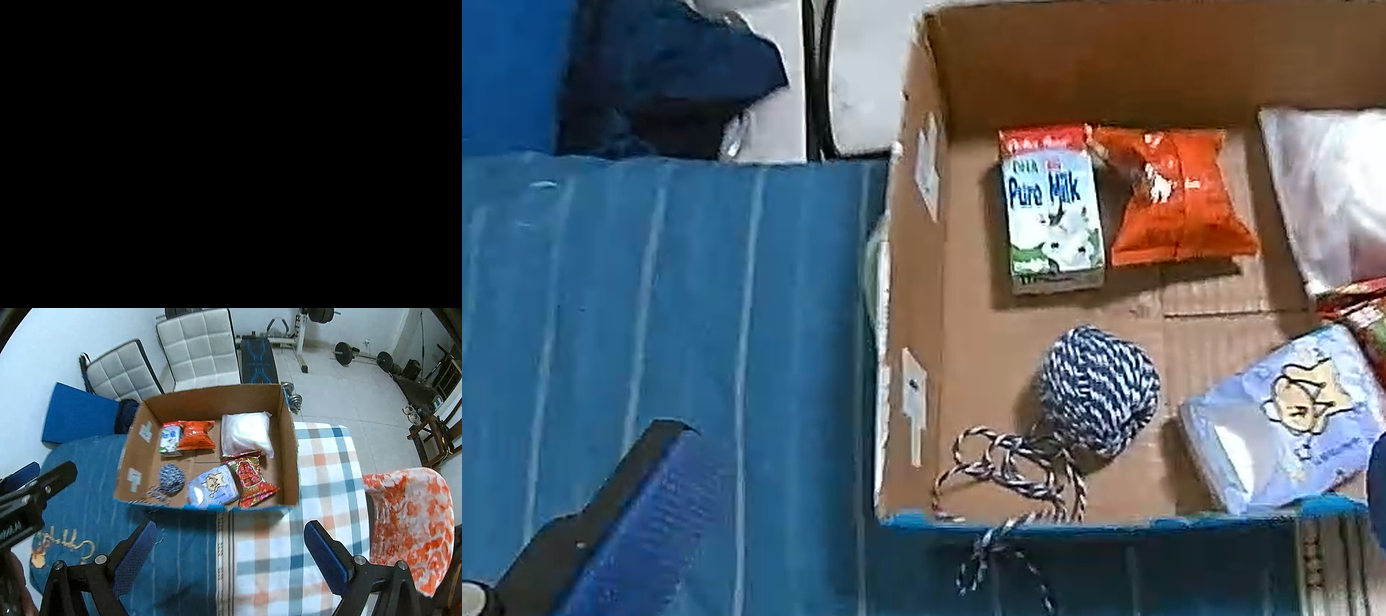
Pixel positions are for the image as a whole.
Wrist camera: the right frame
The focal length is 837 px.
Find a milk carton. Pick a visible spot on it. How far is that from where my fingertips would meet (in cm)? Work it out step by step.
Where the fingertips would meet: pixel (1034, 405), depth ≈ 13.1 cm
Milk carton: pixel (1052, 224), depth ≈ 43.5 cm
Forward = object depth − fingertip depth = 43.5 − 13.1 = 30.4 cm
Right of the fingertips ≈ 0.9 cm
Down from the fingertips ≈ -1.6 cm
Total distance = √(forward² + right² + down²) = √(30.4² + 0.9² + (-1.6)²) = 30.5 cm
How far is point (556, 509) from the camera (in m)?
0.385
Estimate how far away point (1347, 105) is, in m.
0.476
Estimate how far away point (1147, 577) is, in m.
0.378
